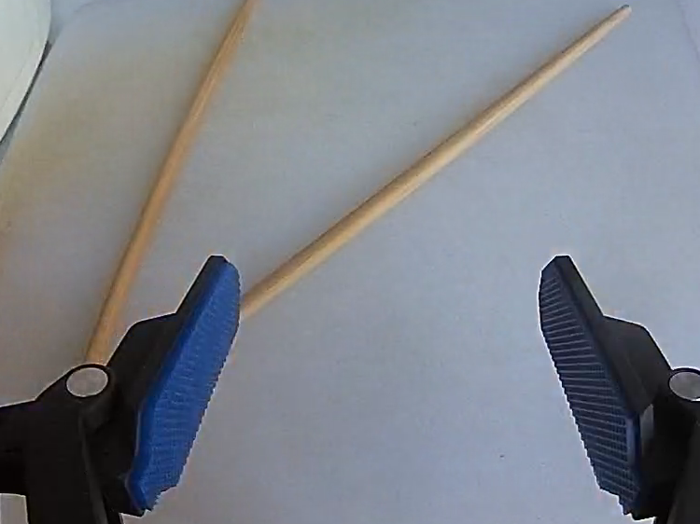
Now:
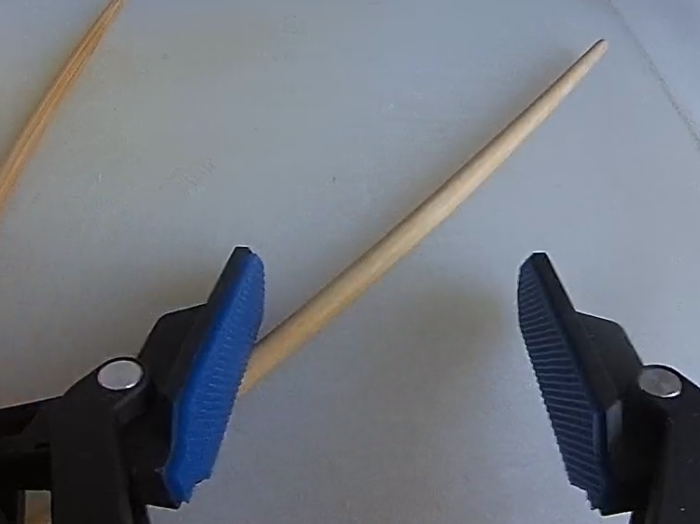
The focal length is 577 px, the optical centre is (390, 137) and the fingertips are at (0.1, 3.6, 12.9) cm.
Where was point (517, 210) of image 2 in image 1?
[523, 166]
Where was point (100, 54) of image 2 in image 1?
[247, 34]
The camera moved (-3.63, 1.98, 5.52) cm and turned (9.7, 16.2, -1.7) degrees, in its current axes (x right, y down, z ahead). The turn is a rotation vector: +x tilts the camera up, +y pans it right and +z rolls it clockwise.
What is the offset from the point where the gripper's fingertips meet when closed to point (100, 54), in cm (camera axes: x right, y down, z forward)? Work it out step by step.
In image 1: (247, 34)
Lens distortion: large, but it mostly cancels out here
Corrected for the turn = (247, 34) rotated by (-9.7, -16.2, 1.7) degrees = (62, 120)
Disparity in y = 120 − 54 = 66 px
Pixels from centre = 120 − 137 = -17 px
Depth = (focal length × move down − pixels from centre × move ahead) ÷ disparity = (577 × 1.98 − (-17) × 5.52) ÷ 66 = (1142.46 − (-93.84)) ÷ 66 = 1236.3 ÷ 66 = 18.7 cm
Right of the camera ≈ -10.5 cm
Down from the camera ≈ -3.0 cm
From the fingertips = (right, down, depth) − fingertips = (-10.5, -3.0, 18.7) − (0.1, 3.6, 12.9) = (-10.6, -6.6, 5.8) cm
Between the fingers? no
